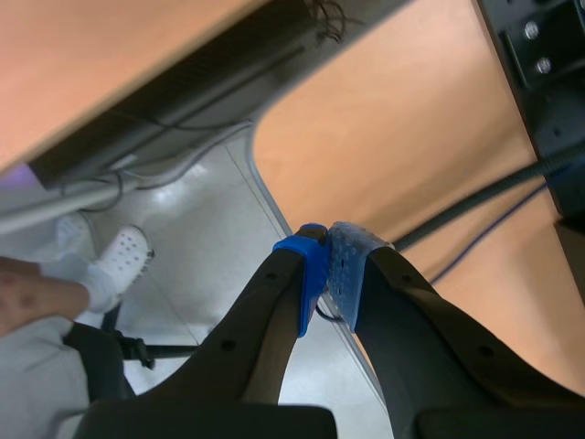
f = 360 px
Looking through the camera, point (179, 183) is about 1092 mm away.
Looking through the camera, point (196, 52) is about 451 mm away.
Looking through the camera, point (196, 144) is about 1030 mm away.
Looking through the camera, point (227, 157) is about 1068 mm away.
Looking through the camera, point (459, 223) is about 352 mm away.
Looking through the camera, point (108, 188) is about 961 mm away.
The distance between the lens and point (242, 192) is 1089 mm.
